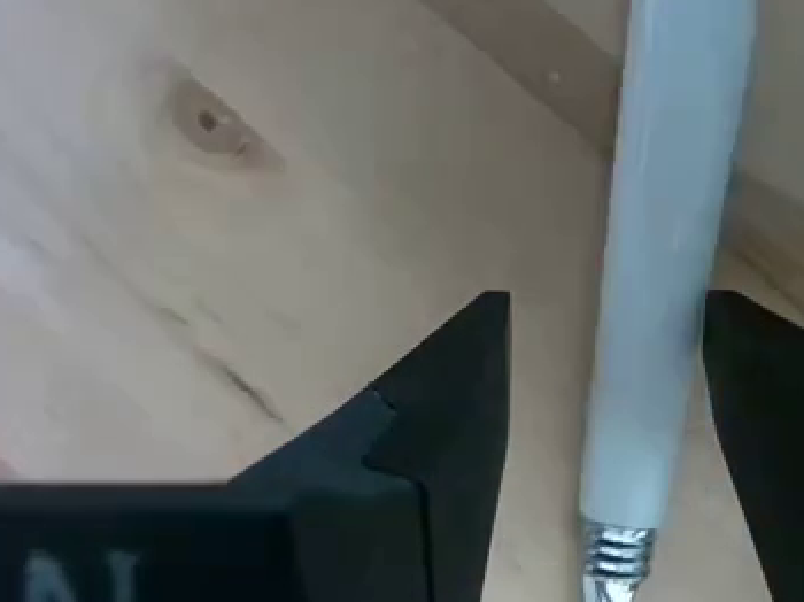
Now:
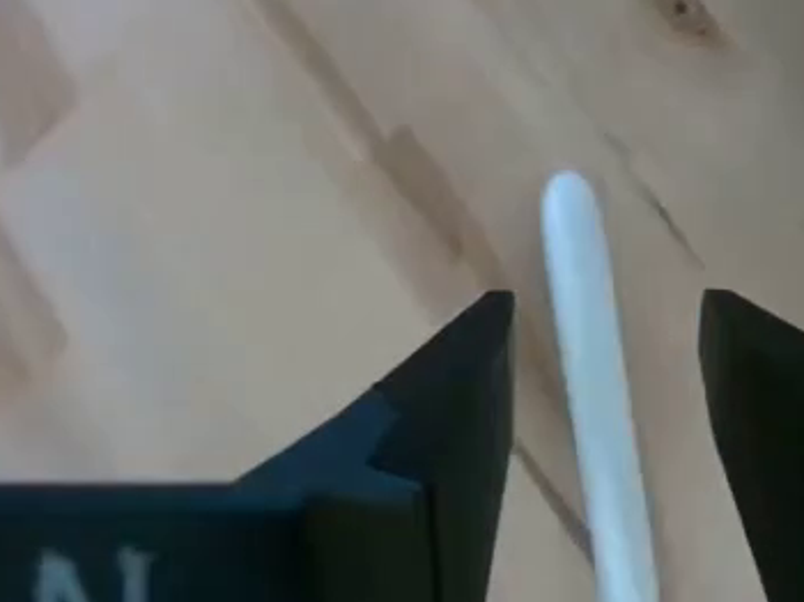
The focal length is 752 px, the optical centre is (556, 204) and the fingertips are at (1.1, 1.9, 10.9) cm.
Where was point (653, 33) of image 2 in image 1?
[179, 159]
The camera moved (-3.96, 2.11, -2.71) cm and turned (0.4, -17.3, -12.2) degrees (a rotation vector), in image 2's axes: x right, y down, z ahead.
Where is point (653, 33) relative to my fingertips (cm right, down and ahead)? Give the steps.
Match in image 1: (179, 159)
Lens distortion: small
With the camera's turn undone = (179, 159) rotated by (-0.4, 17.3, 12.2) degrees = (446, 120)
Disparity in x = 446 - 653 = -207 px
Pixels from centre = 446 - 556 = -110 px
Depth = (focal length * move right - pixels from centre * move ahead) / disparity = (752 * (-3.96) - (-110) * (-2.71)) / (-207) = (-2977.92 - 298.1) / (-207) = -3276.02 / (-207) = 15.8 cm
Right of the camera = (x - centre x) * depth / focal length = (653 - 556) * 15.8 / 752 = 2.0 cm
Down from the camera = (y - centre y) * depth / focal length = (33 - 204) * 15.8 / 752 = -3.6 cm
Offset = (right, down, depth) - fingertips = (2.0, -3.6, 15.8) - (1.1, 1.9, 10.9) = (0.9, -5.5, 4.9) cm
Would closing now pinch that exact spot? no
